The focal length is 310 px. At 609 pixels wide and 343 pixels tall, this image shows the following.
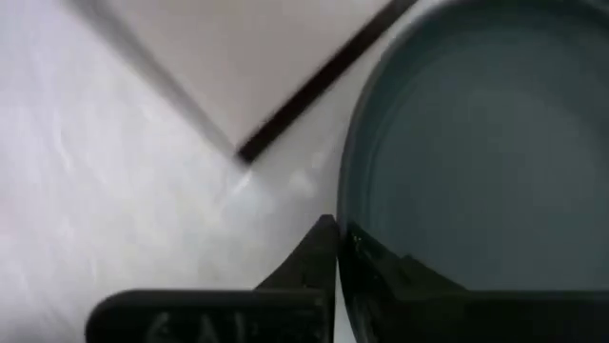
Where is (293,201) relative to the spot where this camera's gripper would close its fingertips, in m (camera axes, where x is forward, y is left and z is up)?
(0.056, 0.017, 0.003)

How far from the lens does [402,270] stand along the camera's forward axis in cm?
6.6

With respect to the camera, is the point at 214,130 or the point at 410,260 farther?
the point at 214,130

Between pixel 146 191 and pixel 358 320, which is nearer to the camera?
pixel 358 320

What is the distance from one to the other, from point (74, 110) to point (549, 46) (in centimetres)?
25.4

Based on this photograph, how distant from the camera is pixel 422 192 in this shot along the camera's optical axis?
0.139 m

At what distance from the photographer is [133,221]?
0.158 meters

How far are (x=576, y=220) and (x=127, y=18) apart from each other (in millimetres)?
264

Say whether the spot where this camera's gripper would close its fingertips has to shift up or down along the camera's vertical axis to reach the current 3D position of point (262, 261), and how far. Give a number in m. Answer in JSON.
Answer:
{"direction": "down", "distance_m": 0.028}

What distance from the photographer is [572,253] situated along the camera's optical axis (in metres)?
0.149

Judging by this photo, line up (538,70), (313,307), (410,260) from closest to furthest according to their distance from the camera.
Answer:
(313,307), (410,260), (538,70)

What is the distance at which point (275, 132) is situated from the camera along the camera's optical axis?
0.170 m

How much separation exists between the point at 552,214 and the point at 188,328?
178 millimetres

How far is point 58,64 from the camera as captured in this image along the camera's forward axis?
0.549ft

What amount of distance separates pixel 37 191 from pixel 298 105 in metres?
0.143

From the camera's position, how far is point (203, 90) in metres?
0.171

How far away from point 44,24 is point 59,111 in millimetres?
52

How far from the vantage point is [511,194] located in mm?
148

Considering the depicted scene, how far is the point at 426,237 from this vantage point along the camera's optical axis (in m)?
0.136

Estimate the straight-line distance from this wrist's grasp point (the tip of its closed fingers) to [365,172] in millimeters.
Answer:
35

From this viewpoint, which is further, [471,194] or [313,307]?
[471,194]

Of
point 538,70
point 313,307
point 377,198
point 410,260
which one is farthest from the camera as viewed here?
point 538,70

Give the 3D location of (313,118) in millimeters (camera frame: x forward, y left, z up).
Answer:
(173, -4, 30)

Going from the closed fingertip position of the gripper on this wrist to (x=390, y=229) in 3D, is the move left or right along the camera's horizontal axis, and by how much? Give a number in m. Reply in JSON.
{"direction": "right", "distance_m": 0.026}

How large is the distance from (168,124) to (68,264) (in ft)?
0.283

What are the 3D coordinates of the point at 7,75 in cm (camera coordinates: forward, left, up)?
(16.4, 16.1, 5.2)

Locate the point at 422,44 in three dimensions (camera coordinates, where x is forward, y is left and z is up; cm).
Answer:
(14.6, -5.6, 6.1)
